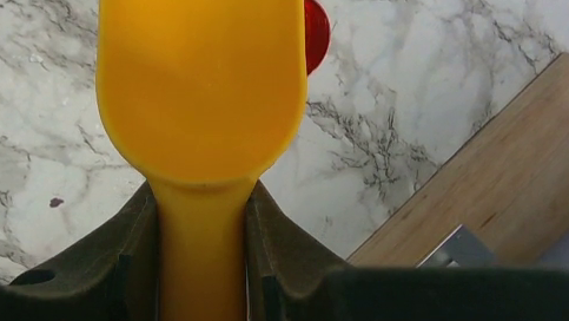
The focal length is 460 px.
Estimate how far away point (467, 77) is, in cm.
39.0
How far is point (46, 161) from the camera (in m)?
0.309
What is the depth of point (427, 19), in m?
0.351
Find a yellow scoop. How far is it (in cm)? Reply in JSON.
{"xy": [203, 76], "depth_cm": 11.6}
